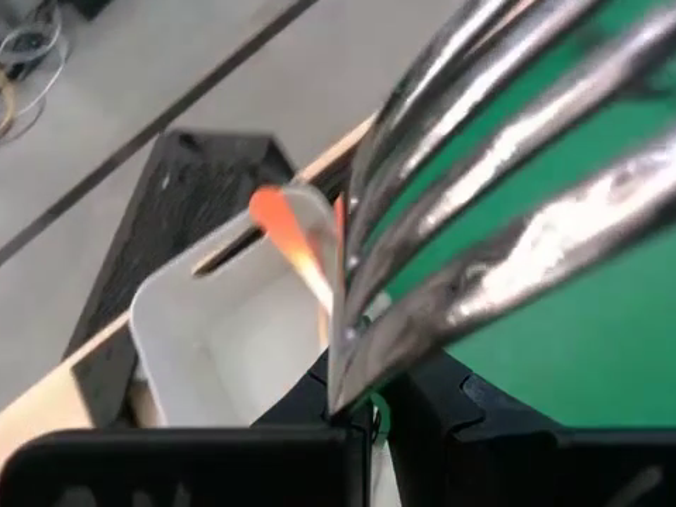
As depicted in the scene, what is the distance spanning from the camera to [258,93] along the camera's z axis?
1.699 m

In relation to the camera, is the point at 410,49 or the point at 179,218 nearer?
the point at 179,218

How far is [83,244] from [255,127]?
0.759 metres

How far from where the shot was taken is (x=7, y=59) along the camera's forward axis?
2219 mm

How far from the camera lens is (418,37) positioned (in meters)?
1.547

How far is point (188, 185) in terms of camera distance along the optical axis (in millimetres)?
776

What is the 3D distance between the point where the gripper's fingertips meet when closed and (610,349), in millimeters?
228

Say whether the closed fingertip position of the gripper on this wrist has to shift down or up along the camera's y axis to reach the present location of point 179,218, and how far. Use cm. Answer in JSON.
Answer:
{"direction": "up", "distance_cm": 7.7}

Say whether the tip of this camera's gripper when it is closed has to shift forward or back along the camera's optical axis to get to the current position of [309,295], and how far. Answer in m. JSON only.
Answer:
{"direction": "forward", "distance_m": 0.224}

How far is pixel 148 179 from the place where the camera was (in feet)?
2.675

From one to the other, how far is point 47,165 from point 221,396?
79.05 inches

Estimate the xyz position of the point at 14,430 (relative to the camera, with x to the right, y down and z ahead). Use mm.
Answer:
(-254, 139, 350)

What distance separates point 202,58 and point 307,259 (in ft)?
6.136

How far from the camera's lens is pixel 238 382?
32.4 cm

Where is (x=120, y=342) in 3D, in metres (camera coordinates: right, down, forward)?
(-0.172, 0.071, 0.357)

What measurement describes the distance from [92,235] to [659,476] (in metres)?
1.861

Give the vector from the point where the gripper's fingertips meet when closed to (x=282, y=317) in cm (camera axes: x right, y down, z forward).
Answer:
(-5.0, 2.7, 22.7)

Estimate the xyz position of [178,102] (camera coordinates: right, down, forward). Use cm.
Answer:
(-64.2, -60.7, 182.1)

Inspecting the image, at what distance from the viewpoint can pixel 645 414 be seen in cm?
25.5

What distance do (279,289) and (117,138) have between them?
1783mm

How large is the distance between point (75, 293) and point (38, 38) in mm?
1530

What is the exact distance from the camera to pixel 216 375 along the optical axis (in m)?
0.324

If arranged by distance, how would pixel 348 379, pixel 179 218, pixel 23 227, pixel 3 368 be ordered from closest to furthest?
pixel 348 379 < pixel 179 218 < pixel 3 368 < pixel 23 227

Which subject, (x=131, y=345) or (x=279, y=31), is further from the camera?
(x=279, y=31)

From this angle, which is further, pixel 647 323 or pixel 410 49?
pixel 410 49

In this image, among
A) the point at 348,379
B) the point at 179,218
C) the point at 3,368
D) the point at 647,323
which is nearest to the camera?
the point at 348,379

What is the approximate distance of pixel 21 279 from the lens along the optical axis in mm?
1664
